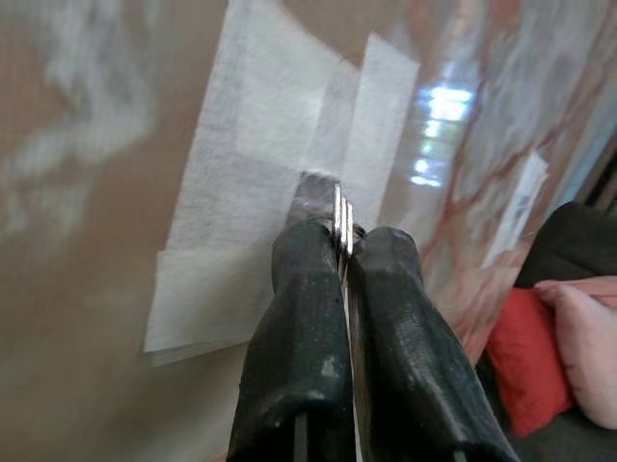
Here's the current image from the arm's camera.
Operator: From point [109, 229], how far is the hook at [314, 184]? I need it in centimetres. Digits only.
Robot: 6.5
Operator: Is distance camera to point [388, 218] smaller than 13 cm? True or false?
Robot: false
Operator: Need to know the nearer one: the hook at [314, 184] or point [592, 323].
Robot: hook at [314, 184]
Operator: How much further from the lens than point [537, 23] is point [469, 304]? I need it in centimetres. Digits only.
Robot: 14.1
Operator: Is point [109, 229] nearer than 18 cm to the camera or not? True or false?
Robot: true
